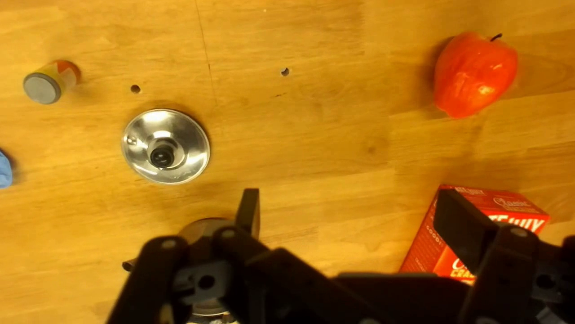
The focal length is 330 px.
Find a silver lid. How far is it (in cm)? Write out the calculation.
Pixel: (164, 138)
Edge pixels: (121, 146), (209, 146)
Apparent span = 209 - 121 = 88 px
True span ≈ 9.5 cm
Distance = focal length * true span / apparent span = 330 * 9.5 / 88 = 35.6 cm
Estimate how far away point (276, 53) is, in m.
0.35
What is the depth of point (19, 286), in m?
0.45
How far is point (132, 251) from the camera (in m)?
0.45
